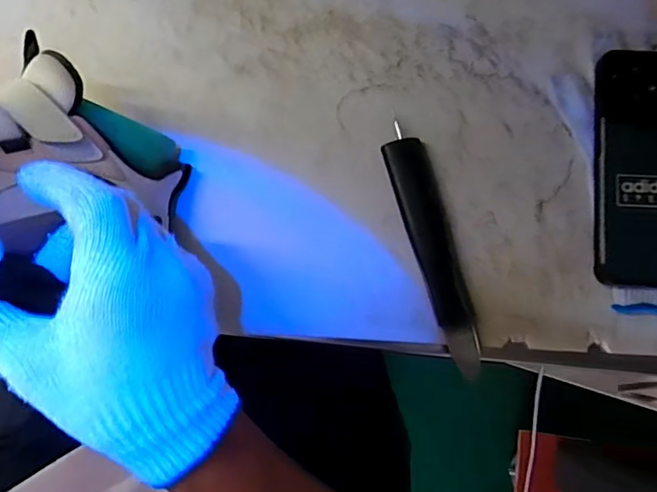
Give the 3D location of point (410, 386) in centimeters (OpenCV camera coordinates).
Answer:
(18.0, 30.9, 113.7)

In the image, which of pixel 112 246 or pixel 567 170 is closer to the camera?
pixel 112 246

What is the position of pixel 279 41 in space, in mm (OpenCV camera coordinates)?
(-36, -150, 383)

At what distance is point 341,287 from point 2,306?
200 millimetres

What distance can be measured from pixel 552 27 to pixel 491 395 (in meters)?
0.777

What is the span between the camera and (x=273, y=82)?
37.9 cm

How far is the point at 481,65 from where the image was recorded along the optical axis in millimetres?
379

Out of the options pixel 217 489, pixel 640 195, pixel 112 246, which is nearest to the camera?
pixel 112 246

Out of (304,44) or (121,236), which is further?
(304,44)

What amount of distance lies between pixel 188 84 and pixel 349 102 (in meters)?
0.116

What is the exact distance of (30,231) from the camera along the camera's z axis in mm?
274

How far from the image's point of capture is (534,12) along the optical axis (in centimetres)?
37.8

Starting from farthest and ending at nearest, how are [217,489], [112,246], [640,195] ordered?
[640,195]
[217,489]
[112,246]

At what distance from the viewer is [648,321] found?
1.166 ft

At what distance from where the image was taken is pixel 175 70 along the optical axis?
38.0 centimetres

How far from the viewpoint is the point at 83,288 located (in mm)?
237

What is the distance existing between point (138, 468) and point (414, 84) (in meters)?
0.302

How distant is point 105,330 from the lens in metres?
0.237

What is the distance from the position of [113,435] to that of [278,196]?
0.189 metres

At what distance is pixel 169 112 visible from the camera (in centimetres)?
37.8

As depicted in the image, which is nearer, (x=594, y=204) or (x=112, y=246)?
(x=112, y=246)

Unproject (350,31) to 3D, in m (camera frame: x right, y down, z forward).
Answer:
(0.016, -0.158, 0.382)

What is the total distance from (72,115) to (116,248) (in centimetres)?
11.6
